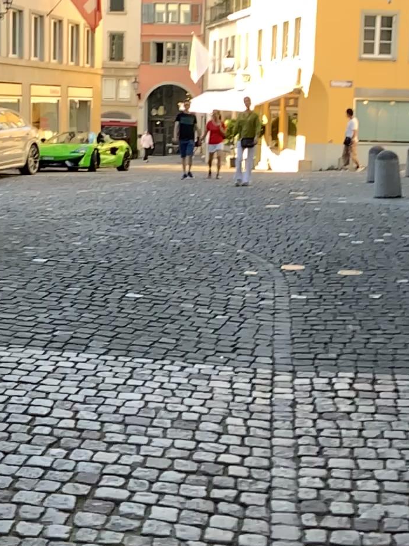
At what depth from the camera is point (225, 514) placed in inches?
122

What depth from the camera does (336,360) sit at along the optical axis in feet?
15.9

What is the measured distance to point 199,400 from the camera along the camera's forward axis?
13.8ft

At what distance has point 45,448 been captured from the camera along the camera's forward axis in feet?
11.5

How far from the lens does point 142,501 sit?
313cm

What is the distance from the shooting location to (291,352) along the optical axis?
501 centimetres

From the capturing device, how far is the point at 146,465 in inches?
135
